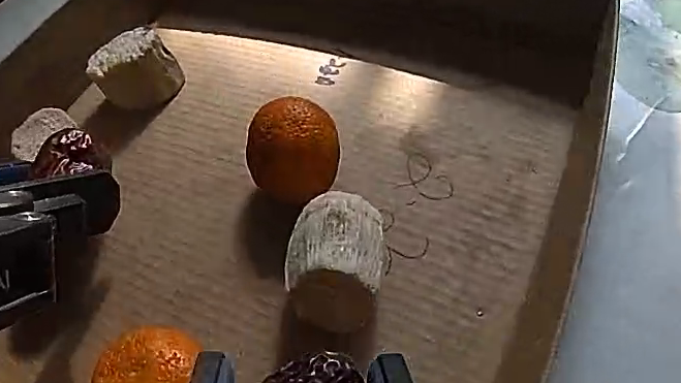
Q1. If I poke the beige crumbly block @ (133,68) on its left side, will it slide toward the centre of the photo?
A1. yes

Q2. If each half of the frame held a separate inventory, which half's inventory, left or right, would be missing the beige crumbly block @ (133,68)?
A2. right

